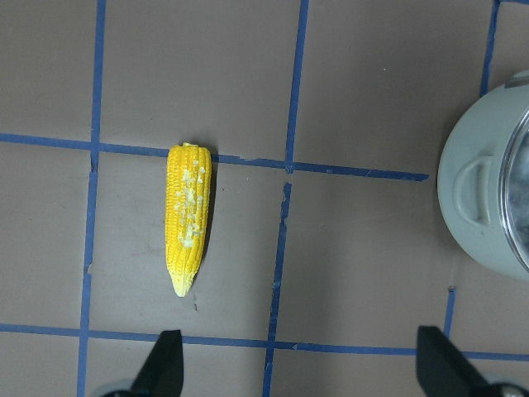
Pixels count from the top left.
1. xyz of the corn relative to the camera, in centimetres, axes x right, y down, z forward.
(-9.2, -4.3, 44.1)
